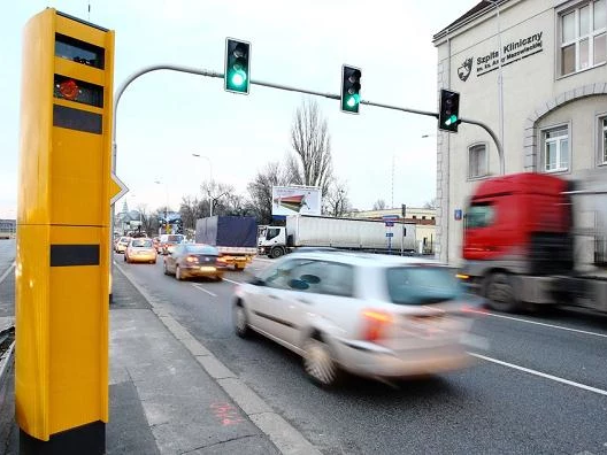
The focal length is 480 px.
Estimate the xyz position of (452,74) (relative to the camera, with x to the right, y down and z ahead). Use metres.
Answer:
(7.53, -7.76, 24.47)

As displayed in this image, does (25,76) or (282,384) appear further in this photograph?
(282,384)

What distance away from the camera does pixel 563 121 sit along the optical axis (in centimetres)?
1879

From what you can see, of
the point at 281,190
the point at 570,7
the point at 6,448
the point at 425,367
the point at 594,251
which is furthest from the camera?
the point at 281,190

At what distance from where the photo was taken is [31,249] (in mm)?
3002

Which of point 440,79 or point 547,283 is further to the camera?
point 440,79

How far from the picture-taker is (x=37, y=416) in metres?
2.98

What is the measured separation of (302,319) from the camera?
591cm

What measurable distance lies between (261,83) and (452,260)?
582 inches

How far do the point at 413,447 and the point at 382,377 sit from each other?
101 cm

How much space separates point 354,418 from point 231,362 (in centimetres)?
244

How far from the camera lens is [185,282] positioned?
18.4 meters

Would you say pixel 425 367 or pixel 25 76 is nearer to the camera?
pixel 25 76

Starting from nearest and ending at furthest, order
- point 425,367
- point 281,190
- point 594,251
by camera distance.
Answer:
point 425,367 < point 594,251 < point 281,190

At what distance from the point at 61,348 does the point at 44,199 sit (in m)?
0.93

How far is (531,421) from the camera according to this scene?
15.3ft

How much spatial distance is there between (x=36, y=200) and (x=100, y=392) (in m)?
1.33

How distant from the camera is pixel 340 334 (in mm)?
5220

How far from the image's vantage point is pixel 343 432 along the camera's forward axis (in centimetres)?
432

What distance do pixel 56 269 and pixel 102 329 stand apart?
1.69 feet

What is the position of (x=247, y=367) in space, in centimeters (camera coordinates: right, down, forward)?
(-74, 185, 640)

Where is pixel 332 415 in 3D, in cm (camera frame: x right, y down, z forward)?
(29, 184, 474)

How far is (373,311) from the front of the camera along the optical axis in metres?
4.99
